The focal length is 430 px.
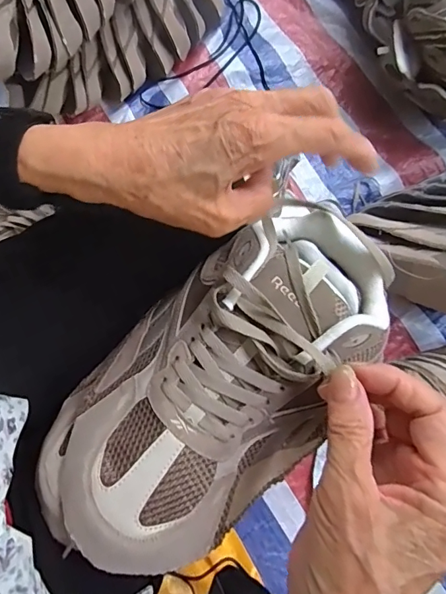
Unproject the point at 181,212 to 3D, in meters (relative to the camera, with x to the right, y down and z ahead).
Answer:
(-0.023, -0.046, 0.221)

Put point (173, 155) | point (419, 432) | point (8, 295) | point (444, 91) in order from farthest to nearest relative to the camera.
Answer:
point (444, 91) → point (8, 295) → point (419, 432) → point (173, 155)

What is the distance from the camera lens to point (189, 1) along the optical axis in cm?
72.3

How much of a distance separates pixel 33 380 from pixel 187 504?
0.173m

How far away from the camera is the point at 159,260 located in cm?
39.5

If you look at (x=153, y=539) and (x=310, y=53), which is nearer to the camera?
(x=153, y=539)

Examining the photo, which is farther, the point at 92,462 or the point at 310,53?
the point at 310,53

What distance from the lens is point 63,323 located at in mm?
382

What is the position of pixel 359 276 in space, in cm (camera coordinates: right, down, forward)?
(10.0, -1.9, 34.0)

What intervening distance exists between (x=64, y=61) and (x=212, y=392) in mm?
575

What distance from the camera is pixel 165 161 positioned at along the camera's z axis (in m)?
0.207

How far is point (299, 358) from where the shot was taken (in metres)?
0.283

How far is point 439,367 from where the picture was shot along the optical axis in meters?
0.700

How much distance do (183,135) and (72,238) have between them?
7.88 inches

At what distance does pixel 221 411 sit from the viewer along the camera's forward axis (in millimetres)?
285

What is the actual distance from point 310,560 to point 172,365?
119mm

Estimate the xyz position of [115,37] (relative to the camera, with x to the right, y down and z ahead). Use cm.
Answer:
(-19.0, -46.0, 67.4)

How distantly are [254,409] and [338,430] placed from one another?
5.9 cm

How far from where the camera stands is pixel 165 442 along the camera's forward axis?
0.276 meters

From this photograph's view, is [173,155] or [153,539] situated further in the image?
[153,539]

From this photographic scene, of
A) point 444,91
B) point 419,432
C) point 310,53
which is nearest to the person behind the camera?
point 419,432

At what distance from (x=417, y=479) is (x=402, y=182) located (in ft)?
2.277

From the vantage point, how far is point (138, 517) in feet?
0.878
